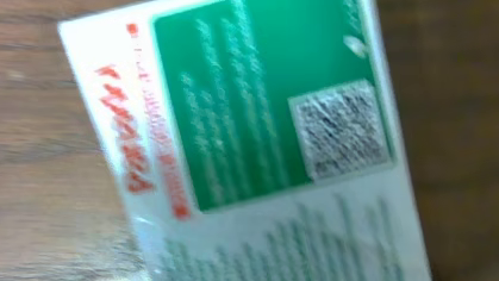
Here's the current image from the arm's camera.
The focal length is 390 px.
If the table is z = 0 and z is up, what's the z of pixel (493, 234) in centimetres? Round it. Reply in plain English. Measured up from the table, pixel (493, 234) is at 0 cm.
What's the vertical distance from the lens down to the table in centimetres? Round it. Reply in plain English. The camera is 9 cm above the table.
